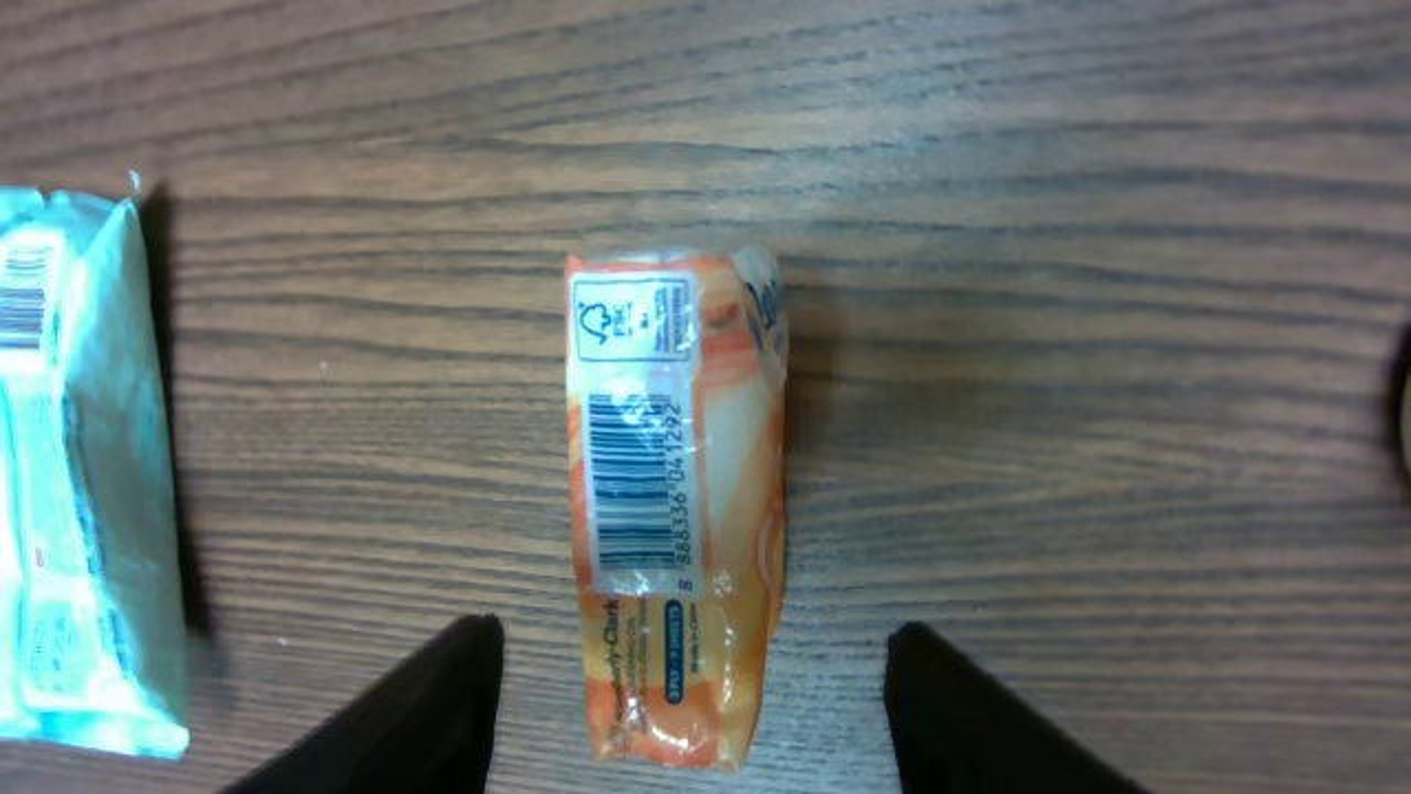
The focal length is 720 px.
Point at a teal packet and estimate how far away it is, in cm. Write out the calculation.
Location: (91, 581)
Edges: (94, 197), (94, 748)
Apparent size = 748 − 197 = 551 px
Physical size ≈ 12.6 cm
Distance from the camera = focal length × physical size ÷ apparent size = 720 × 12.6 ÷ 551 = 16.5 cm
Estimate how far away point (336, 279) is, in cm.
15.8
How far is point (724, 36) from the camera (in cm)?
13.5
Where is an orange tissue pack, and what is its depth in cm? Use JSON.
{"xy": [677, 327], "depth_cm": 9.1}
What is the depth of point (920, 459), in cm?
14.0
